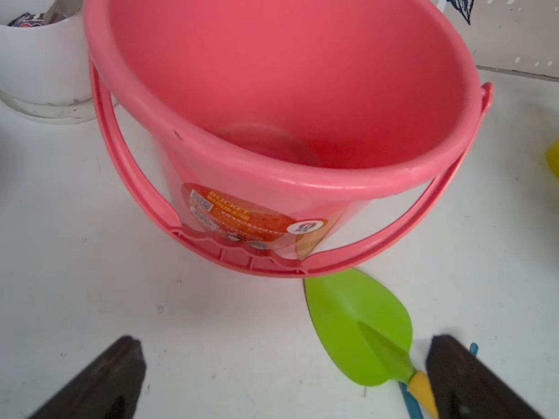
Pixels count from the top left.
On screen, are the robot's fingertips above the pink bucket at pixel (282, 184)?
No.

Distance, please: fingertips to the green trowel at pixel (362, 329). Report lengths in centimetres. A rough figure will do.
19cm, roughly.

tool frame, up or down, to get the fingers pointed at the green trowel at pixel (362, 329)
Shift down.

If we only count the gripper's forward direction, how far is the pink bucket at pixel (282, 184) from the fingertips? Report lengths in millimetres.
Around 34mm forward.

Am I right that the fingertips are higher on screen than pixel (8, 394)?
Yes.

